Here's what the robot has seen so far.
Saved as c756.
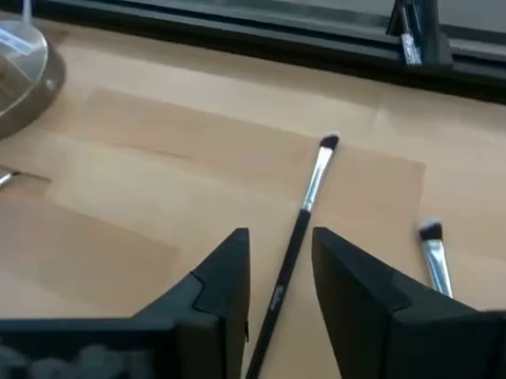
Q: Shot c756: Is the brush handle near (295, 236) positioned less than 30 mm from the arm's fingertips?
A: No
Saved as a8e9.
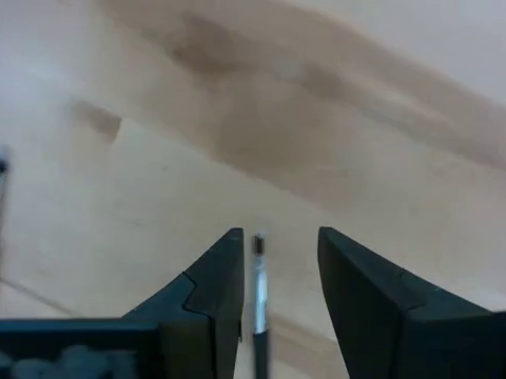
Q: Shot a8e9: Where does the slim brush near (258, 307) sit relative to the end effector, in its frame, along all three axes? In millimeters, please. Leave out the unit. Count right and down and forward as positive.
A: (-9, 36, 14)
